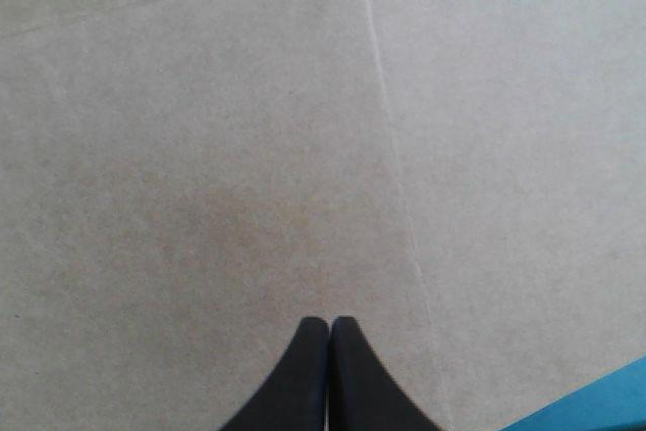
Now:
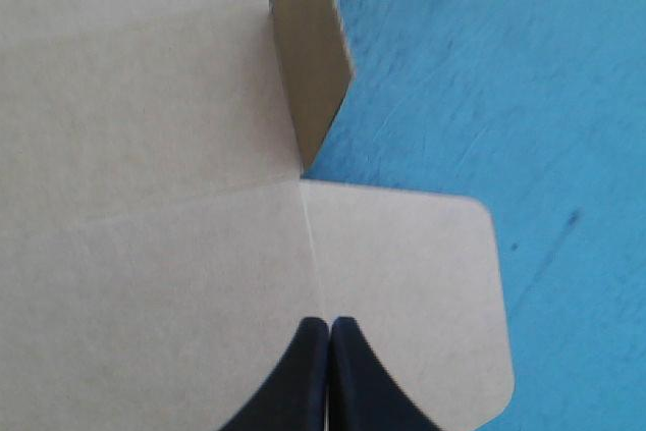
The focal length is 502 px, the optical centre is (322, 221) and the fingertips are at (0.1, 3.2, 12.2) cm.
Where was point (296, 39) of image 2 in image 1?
out of view
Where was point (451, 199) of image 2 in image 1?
out of view
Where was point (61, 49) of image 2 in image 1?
out of view
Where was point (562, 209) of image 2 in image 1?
out of view
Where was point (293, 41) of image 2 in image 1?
out of view
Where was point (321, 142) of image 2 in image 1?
out of view
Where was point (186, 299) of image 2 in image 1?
[176, 170]
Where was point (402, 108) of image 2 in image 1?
out of view
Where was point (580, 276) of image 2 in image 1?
out of view
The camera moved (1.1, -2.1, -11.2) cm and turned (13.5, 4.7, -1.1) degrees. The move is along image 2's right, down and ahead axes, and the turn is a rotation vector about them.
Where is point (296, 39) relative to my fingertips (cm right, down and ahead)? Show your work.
Same point in image 1: out of view, so can't triangulate
Estimated depth: about 23.8 cm
Right of the camera = (x - centre x) * depth / focal length = (296 - 322) * 23.8 / 502 = -1.2 cm
Down from the camera = (y - centre y) * depth / focal length = (39 - 221) * 23.8 / 502 = -8.6 cm
Offset = (right, down, depth) - fingertips = (-1.2, -8.6, 23.8) - (0.1, 3.2, 12.2) = (-1.3, -11.8, 11.6) cm
Would closing now pinch that exact spot? no
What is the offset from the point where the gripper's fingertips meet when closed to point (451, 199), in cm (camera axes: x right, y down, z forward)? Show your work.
Same point in image 1: out of view, so can't triangulate
Estimated depth: about 28.4 cm
Right of the camera = (x - centre x) * depth / focal length = (451 - 322) * 28.4 / 502 = 7.3 cm
Down from the camera = (y - centre y) * depth / focal length = (199 - 221) * 28.4 / 502 = -1.2 cm
Offset = (right, down, depth) - fingertips = (7.3, -1.2, 28.4) - (0.1, 3.2, 12.2) = (7.2, -4.4, 16.2) cm
Would closing now pinch that exact spot? no
